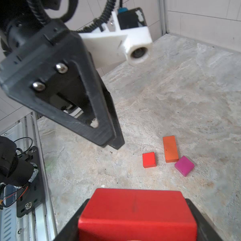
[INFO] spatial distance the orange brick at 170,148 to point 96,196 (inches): 10.4
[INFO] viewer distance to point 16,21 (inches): 5.8
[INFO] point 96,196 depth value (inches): 3.2
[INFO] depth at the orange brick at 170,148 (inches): 12.1
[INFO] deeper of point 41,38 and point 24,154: point 24,154
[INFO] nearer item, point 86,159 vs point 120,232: point 120,232
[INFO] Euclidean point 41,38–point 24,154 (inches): 18.7
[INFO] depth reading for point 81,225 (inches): 2.6
